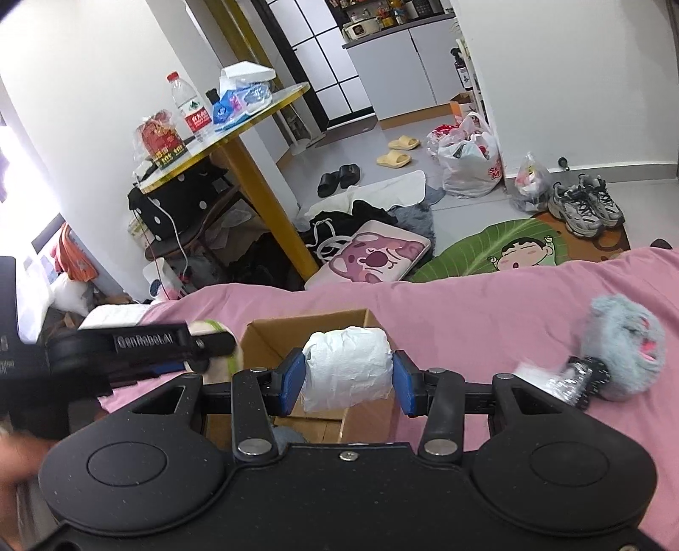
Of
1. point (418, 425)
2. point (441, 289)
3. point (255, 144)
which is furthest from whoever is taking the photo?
point (255, 144)

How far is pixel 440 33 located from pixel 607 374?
2198 mm

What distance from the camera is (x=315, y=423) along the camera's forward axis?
12.09 inches

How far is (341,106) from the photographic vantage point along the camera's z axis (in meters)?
2.582

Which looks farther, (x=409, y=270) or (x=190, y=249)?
(x=190, y=249)

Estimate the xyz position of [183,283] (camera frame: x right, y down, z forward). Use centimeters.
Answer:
(-68.8, 1.4, 119.4)

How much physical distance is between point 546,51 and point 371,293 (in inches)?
41.58

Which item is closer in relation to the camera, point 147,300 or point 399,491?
point 399,491

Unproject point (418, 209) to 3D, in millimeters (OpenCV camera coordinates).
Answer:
(288, -294, 1275)

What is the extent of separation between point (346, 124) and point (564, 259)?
238.6 cm

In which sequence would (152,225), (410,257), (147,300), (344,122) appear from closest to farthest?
(410,257)
(152,225)
(147,300)
(344,122)

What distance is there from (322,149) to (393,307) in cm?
233.2

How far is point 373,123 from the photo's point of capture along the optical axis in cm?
240.2

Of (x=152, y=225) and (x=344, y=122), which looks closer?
(x=152, y=225)

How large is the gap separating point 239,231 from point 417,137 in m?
1.250

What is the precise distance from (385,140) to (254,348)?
2.007m

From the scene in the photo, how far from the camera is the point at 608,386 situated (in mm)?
174

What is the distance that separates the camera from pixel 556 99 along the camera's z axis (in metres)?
0.808

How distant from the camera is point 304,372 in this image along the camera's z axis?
122 millimetres

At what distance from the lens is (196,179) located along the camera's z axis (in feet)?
3.725

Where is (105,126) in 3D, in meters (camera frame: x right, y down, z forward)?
(-1.078, -0.681, 0.963)

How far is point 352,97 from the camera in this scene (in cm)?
249.4

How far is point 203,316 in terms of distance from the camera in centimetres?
52.9
